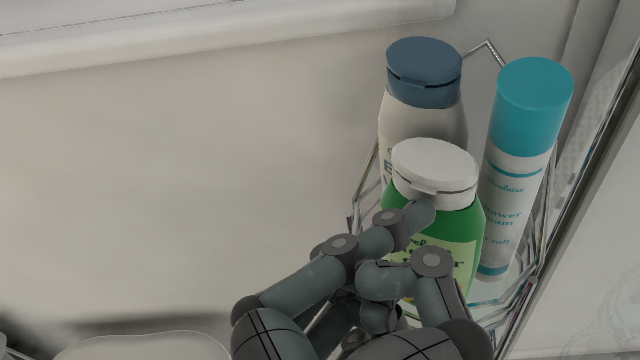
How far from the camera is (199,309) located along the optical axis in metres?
0.794

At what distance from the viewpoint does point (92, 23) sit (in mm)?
342

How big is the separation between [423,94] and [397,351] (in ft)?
0.476

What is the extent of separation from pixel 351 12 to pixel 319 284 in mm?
166

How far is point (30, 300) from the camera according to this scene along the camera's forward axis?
747 mm

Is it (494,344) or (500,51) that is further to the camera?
(494,344)

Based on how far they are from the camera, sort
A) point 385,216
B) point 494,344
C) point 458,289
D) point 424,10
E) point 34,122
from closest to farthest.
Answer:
point 458,289 < point 385,216 < point 424,10 < point 34,122 < point 494,344

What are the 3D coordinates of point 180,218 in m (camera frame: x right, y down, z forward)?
(-0.148, 0.041, 0.565)

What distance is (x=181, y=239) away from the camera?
1.985 ft

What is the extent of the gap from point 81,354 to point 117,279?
177 millimetres

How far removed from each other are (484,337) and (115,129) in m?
0.345

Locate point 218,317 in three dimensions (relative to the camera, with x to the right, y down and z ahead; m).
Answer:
(-0.158, 0.213, 0.825)

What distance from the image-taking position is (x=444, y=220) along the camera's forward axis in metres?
0.301

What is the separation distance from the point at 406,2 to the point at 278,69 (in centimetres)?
11.3

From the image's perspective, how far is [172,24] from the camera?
1.078 ft

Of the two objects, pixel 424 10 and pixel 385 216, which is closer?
pixel 385 216

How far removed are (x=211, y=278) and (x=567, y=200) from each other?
0.443 metres

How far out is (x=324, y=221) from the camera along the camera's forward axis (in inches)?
22.79

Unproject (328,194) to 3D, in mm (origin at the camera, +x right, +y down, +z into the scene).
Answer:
(9, 15, 533)

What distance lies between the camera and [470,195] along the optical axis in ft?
0.931

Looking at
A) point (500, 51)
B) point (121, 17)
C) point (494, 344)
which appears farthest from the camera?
point (494, 344)

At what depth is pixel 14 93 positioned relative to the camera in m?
0.401

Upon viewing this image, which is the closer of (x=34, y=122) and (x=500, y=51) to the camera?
(x=500, y=51)
